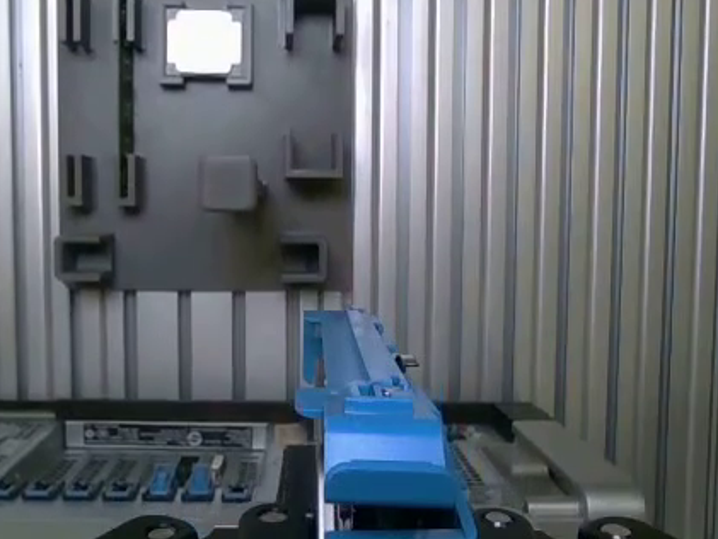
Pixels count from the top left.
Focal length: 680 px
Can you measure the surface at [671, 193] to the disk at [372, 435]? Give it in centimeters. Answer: 47.7 cm.
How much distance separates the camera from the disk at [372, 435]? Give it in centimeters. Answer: 11.4 cm.
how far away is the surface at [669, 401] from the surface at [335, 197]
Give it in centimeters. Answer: 29.6 cm.
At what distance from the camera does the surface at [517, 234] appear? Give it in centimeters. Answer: 50.6 cm.
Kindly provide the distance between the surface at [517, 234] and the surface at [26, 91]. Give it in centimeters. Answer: 36.7 cm.
